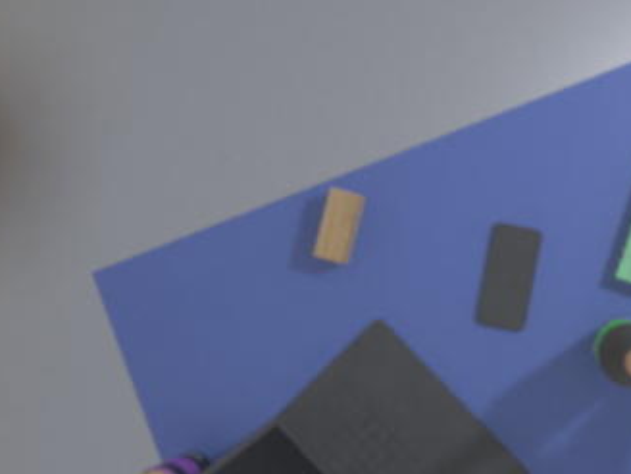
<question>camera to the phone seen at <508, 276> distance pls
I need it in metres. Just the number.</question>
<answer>1.35</answer>
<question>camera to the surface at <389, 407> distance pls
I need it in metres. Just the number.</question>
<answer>1.38</answer>
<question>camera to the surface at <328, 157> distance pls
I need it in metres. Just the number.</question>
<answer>2.30</answer>
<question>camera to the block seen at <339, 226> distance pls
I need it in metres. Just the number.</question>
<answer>1.37</answer>
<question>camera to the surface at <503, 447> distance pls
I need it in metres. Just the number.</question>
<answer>1.34</answer>
